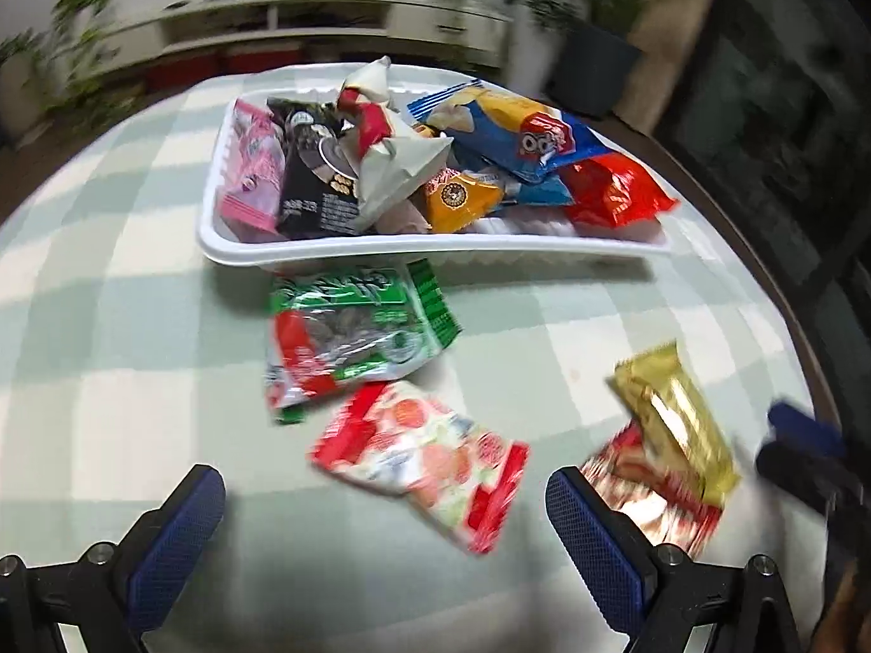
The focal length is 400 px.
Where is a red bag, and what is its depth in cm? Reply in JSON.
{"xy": [613, 189], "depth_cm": 18.8}
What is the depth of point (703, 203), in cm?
144.4
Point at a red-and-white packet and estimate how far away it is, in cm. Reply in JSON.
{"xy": [429, 460], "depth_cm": 13.0}
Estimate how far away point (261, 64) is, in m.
1.290
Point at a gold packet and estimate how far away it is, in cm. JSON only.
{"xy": [677, 421], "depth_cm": 13.9}
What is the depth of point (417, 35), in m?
1.208
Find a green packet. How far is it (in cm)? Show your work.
Position in the image: (351, 332)
Edge pixels: (268, 359), (438, 287)
Size in the image = sqrt((438 - 268)^2 + (359 - 287)^2) = 185 px
Real size: about 7.6 cm
Depth = focal length * real size / size in the image = 400 * 7.6 / 185 = 16.4 cm
